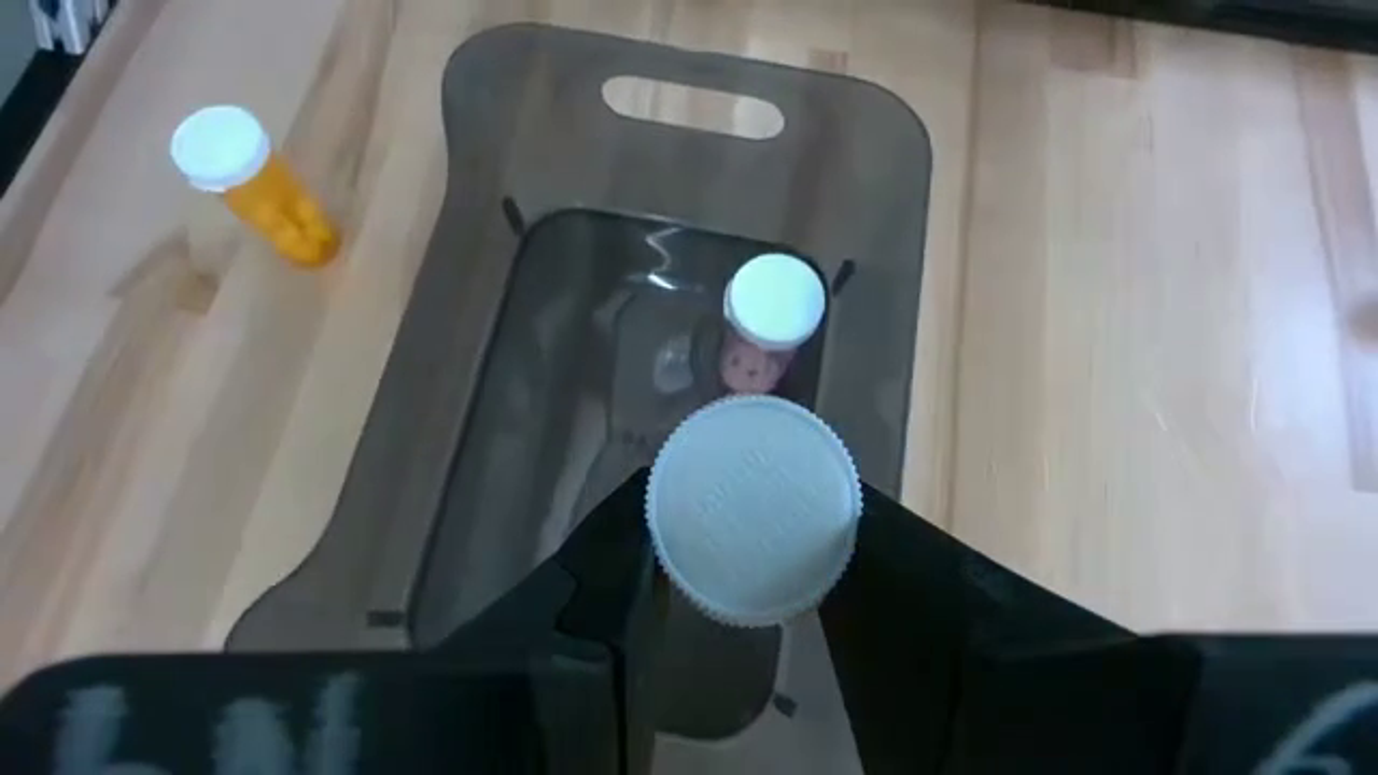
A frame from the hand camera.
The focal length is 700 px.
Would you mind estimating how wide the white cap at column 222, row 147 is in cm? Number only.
2.6

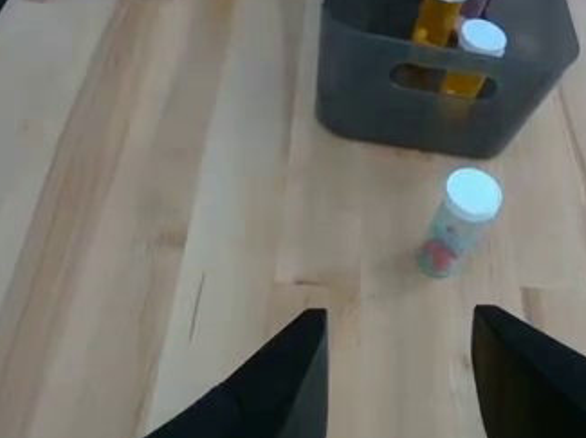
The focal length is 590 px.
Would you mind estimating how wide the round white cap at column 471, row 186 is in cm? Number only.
2.6

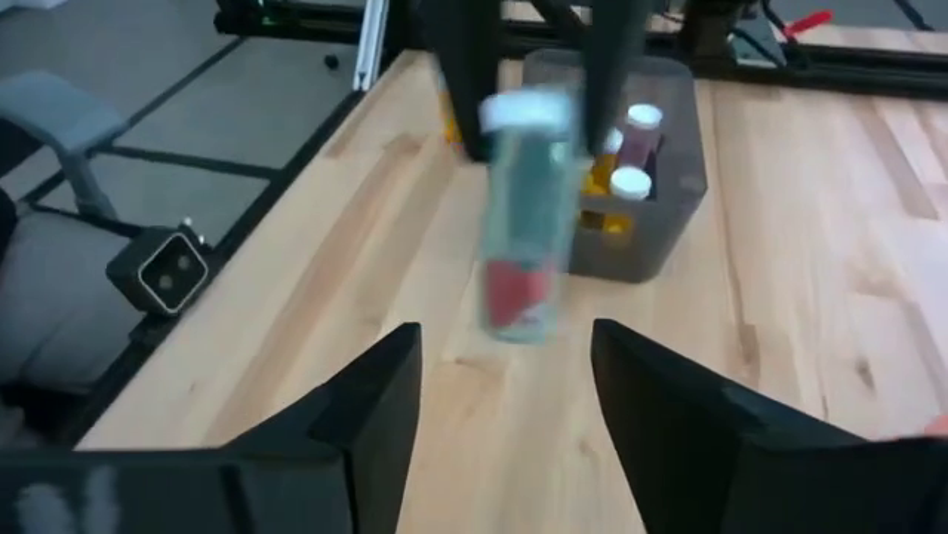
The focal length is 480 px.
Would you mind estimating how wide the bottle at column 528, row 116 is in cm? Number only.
2.1

